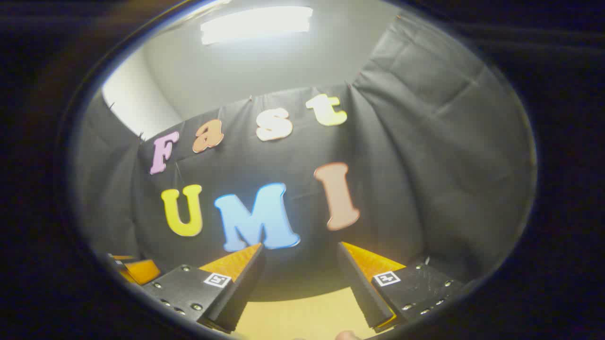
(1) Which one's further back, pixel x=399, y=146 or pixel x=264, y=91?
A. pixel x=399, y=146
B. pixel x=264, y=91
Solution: B. pixel x=264, y=91
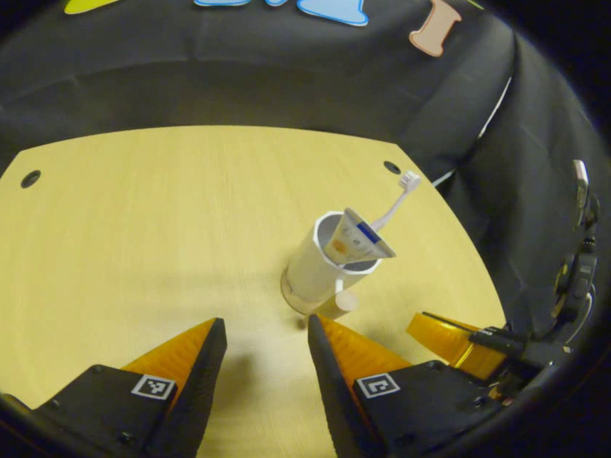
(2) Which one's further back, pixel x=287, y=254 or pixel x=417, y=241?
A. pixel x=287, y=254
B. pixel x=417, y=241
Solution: B. pixel x=417, y=241
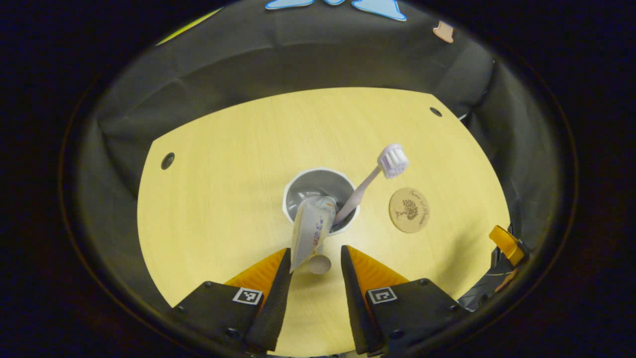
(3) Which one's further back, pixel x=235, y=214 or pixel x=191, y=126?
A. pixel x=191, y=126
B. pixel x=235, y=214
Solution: A. pixel x=191, y=126
